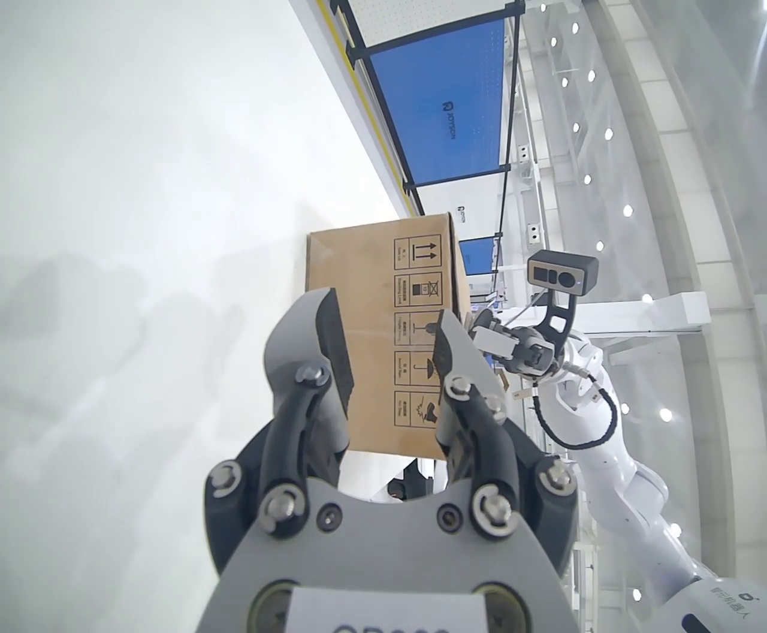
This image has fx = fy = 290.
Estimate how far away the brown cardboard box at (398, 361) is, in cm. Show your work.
Actual size ~ 23.2 cm
Edge pixels: (378, 223), (412, 455)
Size in the image = sqrt((412 - 378)**2 + (455 - 223)**2) = 234 px
Depth = focal length * actual size / size in the image = 290 * 23.2 / 234 = 28.8 cm
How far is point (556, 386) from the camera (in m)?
0.372
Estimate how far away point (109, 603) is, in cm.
13.1
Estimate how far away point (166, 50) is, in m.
0.174
